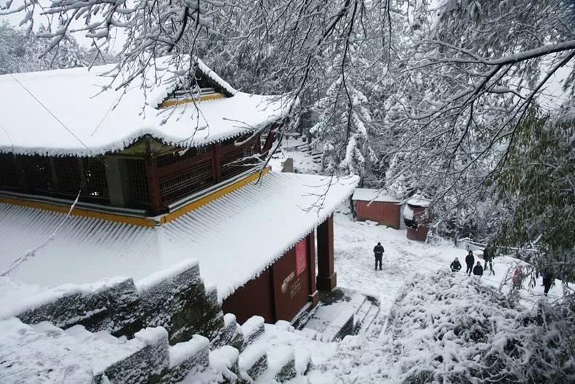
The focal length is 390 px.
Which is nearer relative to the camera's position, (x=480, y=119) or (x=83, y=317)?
(x=83, y=317)

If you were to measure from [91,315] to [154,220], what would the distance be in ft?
12.5

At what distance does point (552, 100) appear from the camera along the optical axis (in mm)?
4512

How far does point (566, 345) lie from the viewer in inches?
138

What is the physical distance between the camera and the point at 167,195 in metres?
7.37

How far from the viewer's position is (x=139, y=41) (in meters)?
2.81

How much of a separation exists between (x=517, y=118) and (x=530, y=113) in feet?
3.32

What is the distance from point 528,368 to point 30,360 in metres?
3.86

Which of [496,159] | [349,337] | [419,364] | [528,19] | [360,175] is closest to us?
[419,364]

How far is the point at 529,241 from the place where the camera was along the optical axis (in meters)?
4.91

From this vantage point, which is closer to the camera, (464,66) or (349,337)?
(464,66)

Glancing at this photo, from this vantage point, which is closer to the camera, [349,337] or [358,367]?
[358,367]

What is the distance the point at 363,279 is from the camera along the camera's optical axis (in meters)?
14.6

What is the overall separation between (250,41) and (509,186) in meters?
3.57

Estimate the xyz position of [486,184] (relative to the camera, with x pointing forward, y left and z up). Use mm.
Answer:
(4621, -2377, 91)

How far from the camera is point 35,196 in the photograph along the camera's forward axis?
8539 millimetres

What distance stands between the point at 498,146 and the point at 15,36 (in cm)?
897

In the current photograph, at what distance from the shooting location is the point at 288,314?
9.48m

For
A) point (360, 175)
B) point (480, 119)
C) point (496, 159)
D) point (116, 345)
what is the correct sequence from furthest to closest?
1. point (360, 175)
2. point (480, 119)
3. point (496, 159)
4. point (116, 345)

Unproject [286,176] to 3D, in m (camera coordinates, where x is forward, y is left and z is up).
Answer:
(11.10, 0.04, 0.45)

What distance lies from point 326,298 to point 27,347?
9375 mm

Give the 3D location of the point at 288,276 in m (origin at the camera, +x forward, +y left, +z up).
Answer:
(9.44, -0.02, -2.05)

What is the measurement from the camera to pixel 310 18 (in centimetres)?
370
